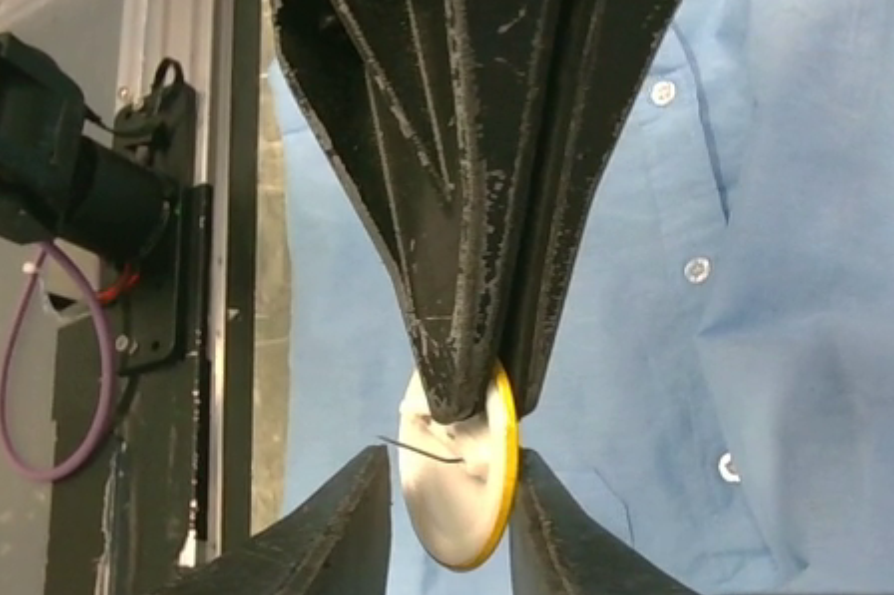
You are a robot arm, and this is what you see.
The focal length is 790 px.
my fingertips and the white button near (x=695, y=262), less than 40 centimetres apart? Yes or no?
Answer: Yes.
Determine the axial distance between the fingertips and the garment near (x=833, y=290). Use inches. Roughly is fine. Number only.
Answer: 5
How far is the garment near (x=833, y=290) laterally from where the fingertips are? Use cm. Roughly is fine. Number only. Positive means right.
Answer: 14
